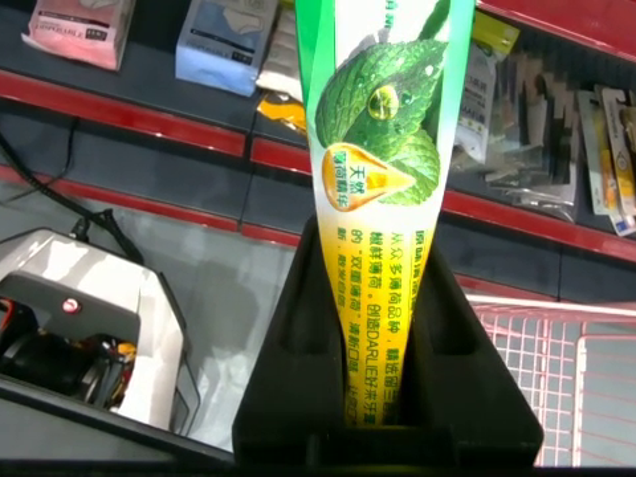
Tell me how far it is between point 256,228 and point 182,269.
A: 9.1 inches
B: 19.3 inches
Answer: A
Point 175,187 or point 81,391: which one is farther away from the camera?
A: point 175,187
B: point 81,391
Answer: A
What's the distance from my viewpoint to point 615,274?
A: 47.5 inches
B: 72.5 inches
Answer: A
Can you tell me which is farther away, point 182,269 or point 522,147?
A: point 522,147
B: point 182,269
Answer: B
